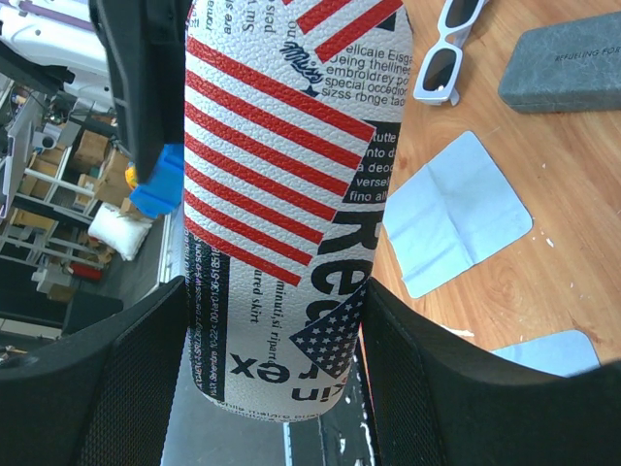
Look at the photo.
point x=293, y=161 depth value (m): 0.11
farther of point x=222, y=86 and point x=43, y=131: point x=43, y=131
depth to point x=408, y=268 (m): 0.44
